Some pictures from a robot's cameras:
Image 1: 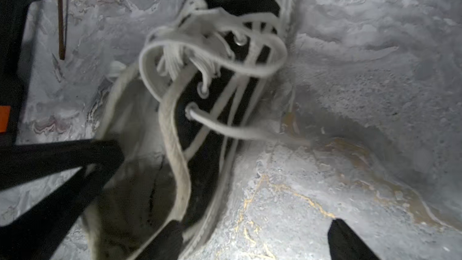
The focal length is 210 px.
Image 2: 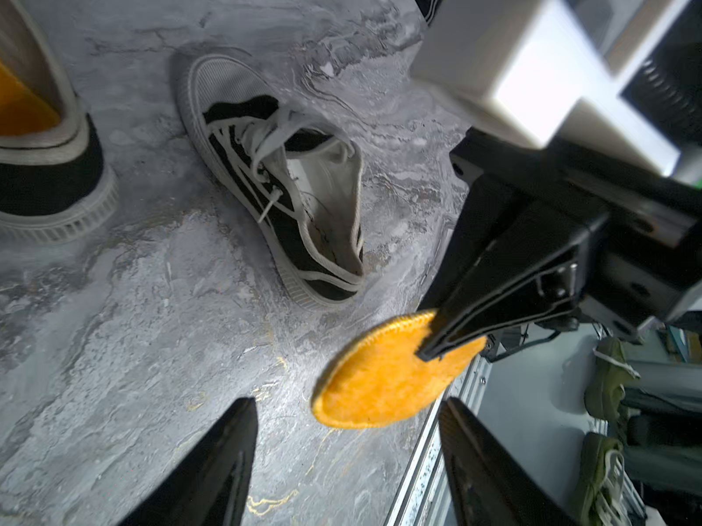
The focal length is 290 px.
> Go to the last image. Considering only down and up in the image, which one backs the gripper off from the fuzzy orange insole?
down
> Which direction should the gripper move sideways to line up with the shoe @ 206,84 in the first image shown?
left
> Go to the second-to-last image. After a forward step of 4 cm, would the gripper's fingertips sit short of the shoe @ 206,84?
Yes
